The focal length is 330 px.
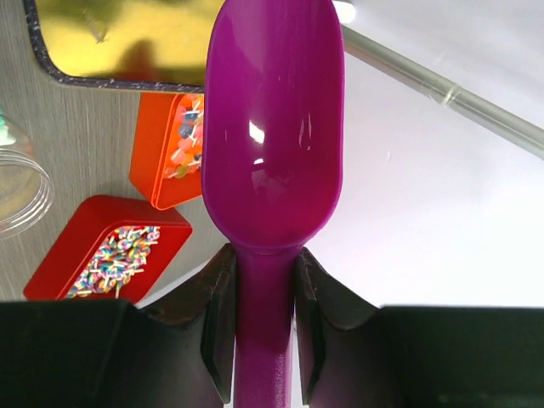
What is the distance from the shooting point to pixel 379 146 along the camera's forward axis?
59.9 cm

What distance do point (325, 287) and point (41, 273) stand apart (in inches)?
18.68

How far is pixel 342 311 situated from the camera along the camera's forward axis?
0.07m

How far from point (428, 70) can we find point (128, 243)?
1.564 feet

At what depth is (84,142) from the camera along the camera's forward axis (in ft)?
1.19

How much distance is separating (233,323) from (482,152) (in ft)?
1.74

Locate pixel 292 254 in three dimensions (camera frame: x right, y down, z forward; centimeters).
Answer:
(0.7, 1.9, 12.5)

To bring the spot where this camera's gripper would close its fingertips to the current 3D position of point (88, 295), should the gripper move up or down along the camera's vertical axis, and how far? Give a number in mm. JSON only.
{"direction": "down", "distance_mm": 128}

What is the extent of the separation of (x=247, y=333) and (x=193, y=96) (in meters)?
0.37

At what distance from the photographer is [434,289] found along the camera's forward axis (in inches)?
24.87

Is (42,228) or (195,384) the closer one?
(195,384)

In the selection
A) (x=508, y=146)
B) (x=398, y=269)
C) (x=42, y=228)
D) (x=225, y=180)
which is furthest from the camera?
(x=398, y=269)

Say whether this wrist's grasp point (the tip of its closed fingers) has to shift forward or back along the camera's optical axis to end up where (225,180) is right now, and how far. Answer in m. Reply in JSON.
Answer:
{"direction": "back", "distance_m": 0.029}

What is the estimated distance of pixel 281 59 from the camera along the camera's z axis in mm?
118

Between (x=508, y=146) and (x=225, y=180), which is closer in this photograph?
(x=225, y=180)

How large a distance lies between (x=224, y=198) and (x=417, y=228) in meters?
0.57

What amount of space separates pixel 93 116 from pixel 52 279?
225 mm

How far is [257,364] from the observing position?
12.4cm

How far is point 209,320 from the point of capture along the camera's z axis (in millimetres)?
67

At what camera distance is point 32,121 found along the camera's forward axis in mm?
306

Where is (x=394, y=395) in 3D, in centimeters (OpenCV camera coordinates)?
(1.3, 2.0, 3.5)

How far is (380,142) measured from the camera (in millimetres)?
596

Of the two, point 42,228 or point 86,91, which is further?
point 42,228

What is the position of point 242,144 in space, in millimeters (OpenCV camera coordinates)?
(-11, -21, 120)

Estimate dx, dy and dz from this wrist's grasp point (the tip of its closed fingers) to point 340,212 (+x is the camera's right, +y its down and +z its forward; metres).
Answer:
(0.144, 0.001, 0.553)

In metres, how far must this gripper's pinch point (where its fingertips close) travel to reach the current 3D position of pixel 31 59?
0.27

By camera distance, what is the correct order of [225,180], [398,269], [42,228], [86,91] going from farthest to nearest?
[398,269] → [42,228] → [86,91] → [225,180]
